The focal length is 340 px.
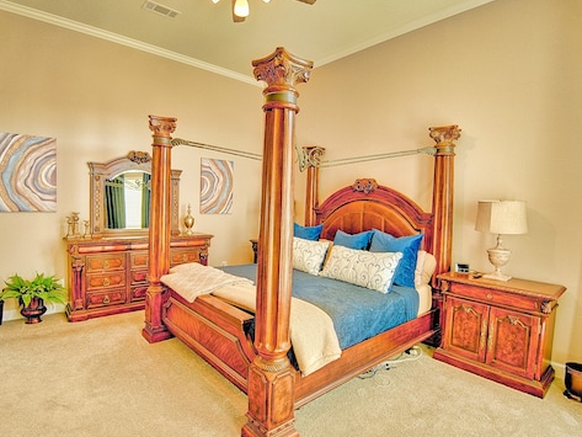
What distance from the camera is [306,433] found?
2107mm

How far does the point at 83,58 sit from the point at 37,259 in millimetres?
2474

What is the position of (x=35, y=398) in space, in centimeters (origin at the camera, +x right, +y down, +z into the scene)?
(-180, 126, 231)

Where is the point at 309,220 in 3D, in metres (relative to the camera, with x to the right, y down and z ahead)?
(0.26, 0.03, 4.92)

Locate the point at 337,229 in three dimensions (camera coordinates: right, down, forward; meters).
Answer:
(0.61, 0.15, 4.53)

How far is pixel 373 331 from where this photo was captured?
2.70 metres

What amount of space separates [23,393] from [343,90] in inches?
185

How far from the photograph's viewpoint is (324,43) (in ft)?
14.6

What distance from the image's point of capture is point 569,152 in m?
2.95

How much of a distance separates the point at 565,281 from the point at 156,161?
379 cm

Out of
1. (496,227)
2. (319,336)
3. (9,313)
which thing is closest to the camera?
(319,336)

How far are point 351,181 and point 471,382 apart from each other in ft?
8.84

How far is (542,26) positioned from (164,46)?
422cm

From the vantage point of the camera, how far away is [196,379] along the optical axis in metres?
2.65

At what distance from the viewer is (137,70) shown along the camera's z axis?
174 inches

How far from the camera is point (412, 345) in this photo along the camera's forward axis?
10.5ft

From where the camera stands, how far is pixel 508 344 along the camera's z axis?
283 centimetres

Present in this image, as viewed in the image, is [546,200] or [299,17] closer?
[546,200]

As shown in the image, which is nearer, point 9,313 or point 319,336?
point 319,336

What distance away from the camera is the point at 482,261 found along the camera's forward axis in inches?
137

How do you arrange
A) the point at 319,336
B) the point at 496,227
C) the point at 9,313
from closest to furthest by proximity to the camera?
the point at 319,336
the point at 496,227
the point at 9,313

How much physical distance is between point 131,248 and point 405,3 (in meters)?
4.10

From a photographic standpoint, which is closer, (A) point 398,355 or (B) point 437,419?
(B) point 437,419
